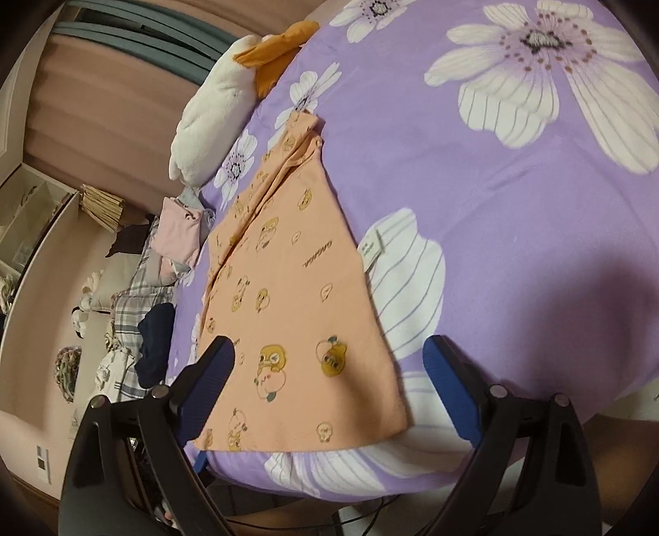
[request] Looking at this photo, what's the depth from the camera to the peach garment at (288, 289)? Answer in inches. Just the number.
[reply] 8
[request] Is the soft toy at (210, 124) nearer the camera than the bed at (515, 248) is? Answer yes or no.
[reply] No.
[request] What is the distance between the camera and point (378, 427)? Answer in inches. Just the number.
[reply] 4
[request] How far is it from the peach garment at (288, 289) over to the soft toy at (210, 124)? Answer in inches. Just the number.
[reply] 24
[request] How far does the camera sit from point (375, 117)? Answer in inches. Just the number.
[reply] 8
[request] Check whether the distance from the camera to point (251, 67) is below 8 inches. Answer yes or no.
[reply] No.
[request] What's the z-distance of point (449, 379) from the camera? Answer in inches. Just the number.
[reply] 3
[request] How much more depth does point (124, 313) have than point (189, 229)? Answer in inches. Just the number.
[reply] 7
